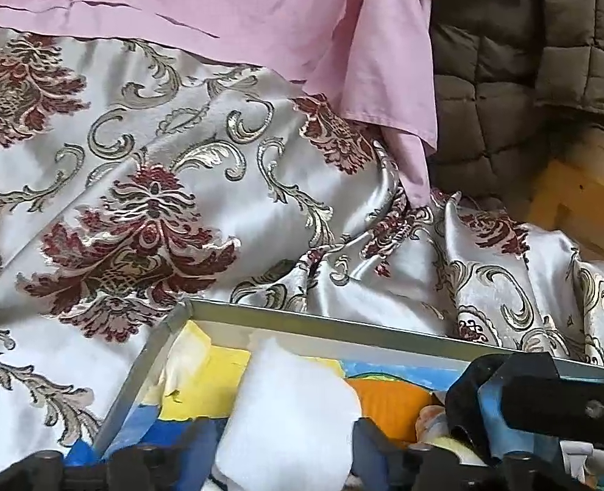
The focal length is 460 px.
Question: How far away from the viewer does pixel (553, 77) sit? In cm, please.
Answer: 48.2

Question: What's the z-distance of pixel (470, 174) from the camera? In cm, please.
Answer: 59.7

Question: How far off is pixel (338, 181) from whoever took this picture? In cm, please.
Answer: 46.9

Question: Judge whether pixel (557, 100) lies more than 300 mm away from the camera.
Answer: Yes

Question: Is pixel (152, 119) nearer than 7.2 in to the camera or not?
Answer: No

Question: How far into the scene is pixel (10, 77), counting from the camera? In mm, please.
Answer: 384

